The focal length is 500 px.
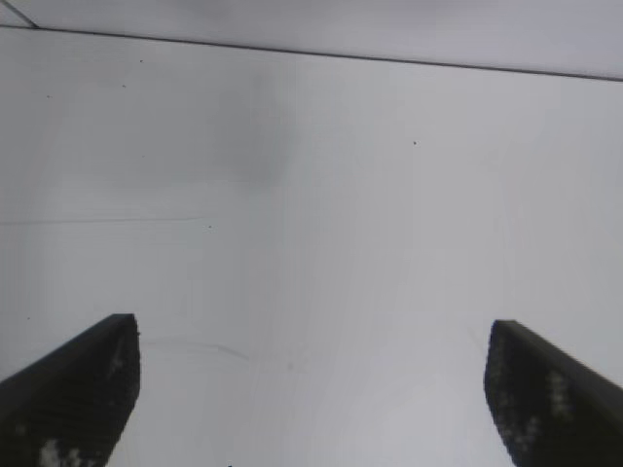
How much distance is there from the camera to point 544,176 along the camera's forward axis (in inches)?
12.26

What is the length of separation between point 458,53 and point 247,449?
270 millimetres

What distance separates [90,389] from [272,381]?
213mm

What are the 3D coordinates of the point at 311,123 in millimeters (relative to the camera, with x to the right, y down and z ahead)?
(-2, -61, 305)

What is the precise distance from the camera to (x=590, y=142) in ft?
1.028

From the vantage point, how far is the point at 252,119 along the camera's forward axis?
11.95 inches

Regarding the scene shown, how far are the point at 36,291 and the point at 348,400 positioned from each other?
0.639ft

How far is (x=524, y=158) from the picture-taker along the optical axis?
1.021 ft

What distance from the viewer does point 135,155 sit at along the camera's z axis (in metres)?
0.299

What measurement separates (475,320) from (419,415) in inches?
2.64

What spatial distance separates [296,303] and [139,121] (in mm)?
144

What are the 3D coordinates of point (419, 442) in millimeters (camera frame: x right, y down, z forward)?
(63, 132, 303)

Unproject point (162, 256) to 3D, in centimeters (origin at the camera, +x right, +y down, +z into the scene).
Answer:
(-9.1, 2.0, 29.8)

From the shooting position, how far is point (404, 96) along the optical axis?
30.8cm

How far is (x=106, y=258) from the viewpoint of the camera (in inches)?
11.69

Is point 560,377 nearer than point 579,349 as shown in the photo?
Yes

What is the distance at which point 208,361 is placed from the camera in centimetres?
29.8

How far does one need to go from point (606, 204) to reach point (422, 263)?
0.121 m

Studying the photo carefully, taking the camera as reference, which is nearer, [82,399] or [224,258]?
[82,399]

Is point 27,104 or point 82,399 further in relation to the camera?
point 27,104

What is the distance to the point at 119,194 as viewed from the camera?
0.298 m
